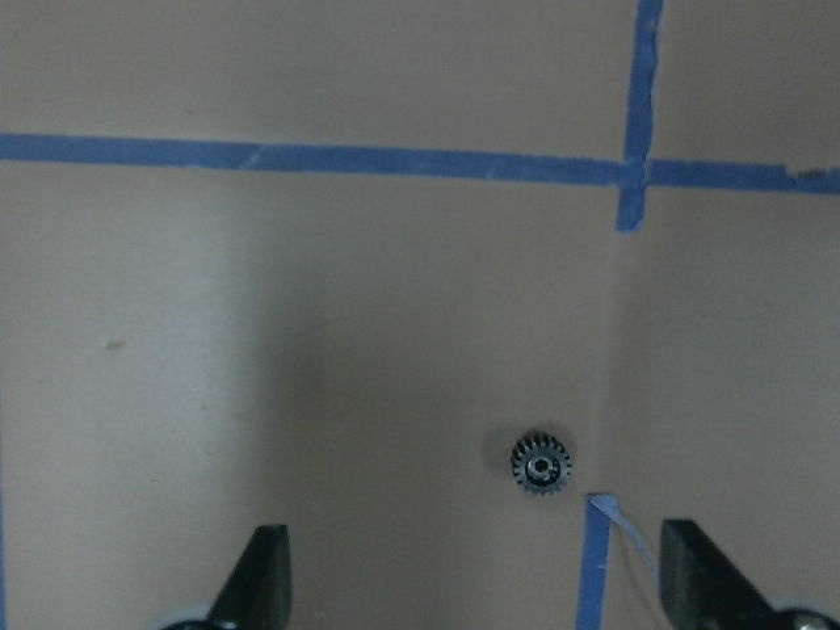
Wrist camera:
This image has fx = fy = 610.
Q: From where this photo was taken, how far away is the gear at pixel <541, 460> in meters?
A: Approximately 0.232 m.
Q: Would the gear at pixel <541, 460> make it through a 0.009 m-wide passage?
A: No.
